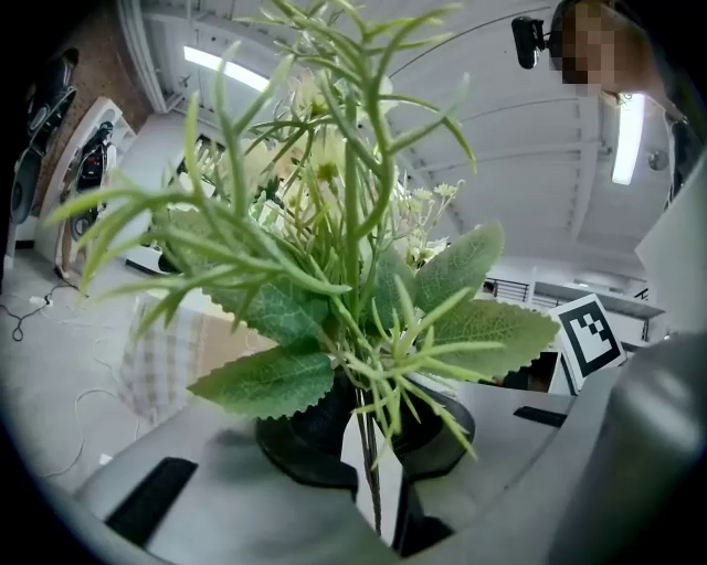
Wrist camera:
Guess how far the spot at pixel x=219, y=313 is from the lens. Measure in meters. 0.409
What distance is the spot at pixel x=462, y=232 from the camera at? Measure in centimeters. 291.0
